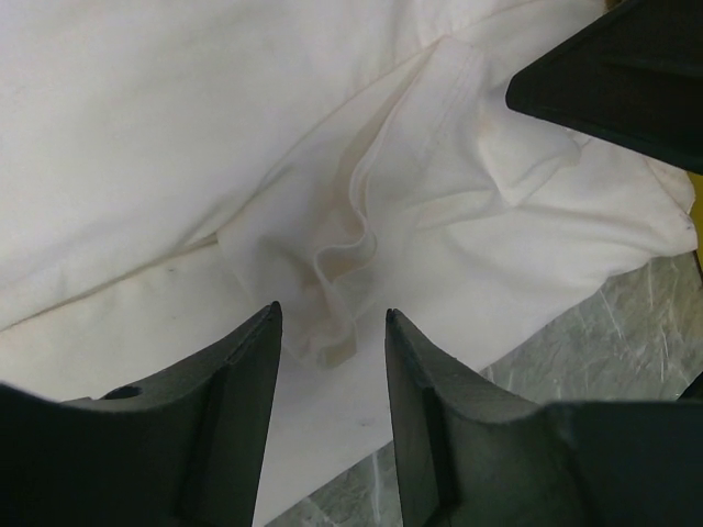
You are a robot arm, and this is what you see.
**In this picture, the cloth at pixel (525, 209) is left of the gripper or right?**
right

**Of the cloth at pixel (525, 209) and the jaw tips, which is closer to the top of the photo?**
the cloth at pixel (525, 209)

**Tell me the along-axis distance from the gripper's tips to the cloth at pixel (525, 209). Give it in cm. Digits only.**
9.5

